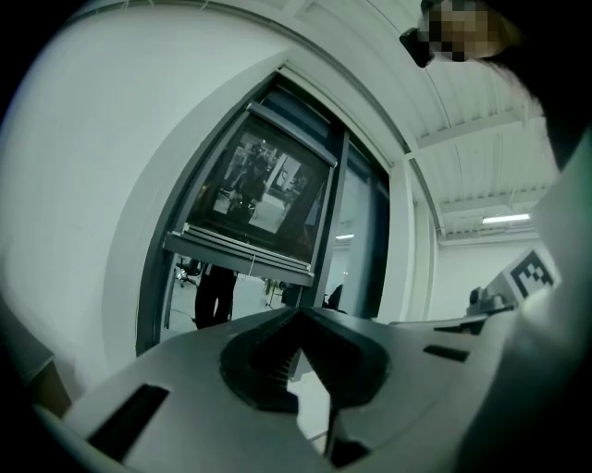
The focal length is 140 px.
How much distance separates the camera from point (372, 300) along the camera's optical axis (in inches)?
56.58

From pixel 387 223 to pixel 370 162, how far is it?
0.829 meters

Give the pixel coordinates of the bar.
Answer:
(242,256)

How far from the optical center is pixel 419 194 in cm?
179.0

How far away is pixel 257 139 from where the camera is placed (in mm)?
669

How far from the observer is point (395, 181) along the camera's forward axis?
1.367 m

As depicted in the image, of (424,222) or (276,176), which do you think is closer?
(276,176)

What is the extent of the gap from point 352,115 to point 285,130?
85.2 centimetres

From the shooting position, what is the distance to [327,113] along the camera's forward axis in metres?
1.077

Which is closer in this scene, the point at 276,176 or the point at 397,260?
the point at 276,176

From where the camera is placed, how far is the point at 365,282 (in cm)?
139.0

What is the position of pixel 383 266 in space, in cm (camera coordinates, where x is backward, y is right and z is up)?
(-158.3, 107.3, -39.1)

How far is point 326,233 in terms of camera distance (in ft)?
2.689

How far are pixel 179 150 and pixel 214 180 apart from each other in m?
0.226

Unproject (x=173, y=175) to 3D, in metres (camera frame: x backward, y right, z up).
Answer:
(-0.366, -0.433, 0.208)

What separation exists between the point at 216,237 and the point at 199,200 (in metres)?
0.180

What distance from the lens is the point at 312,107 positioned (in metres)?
1.064

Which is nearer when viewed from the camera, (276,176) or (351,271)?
(276,176)
